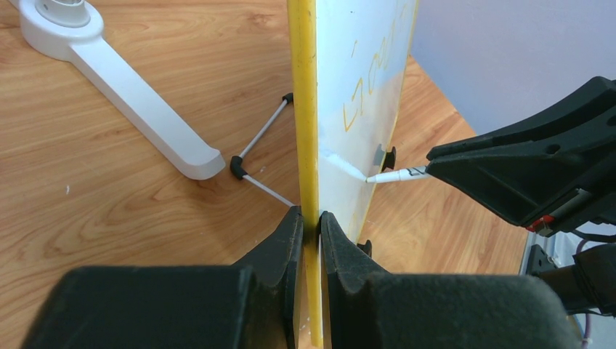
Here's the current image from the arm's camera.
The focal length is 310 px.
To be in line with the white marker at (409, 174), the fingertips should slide 8 centimeters right.
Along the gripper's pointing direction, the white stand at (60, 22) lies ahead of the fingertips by 18 centimeters.
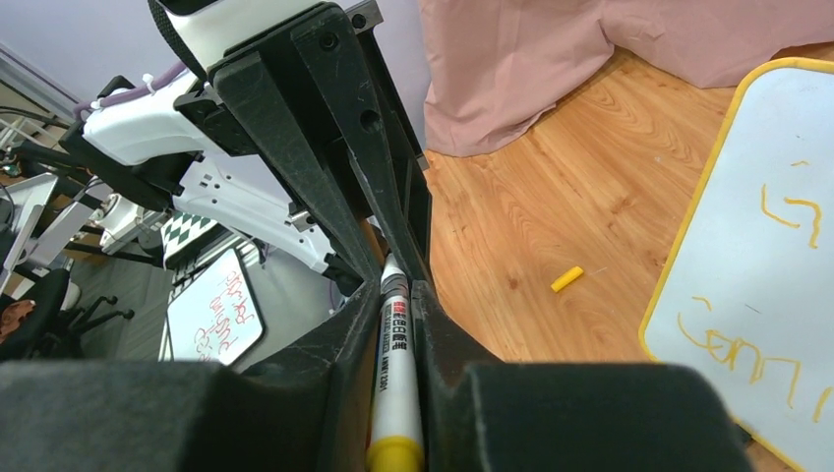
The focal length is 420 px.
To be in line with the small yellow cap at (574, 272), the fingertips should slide 20 centimeters right.
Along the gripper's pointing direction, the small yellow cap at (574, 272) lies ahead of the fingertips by 21 centimeters.
